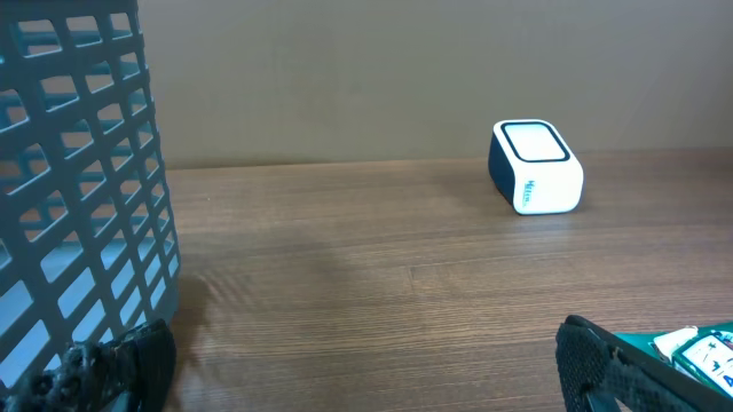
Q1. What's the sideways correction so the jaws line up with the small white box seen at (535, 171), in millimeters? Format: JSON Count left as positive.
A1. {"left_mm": -201}

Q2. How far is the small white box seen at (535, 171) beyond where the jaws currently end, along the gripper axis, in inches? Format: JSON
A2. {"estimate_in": 13.8}

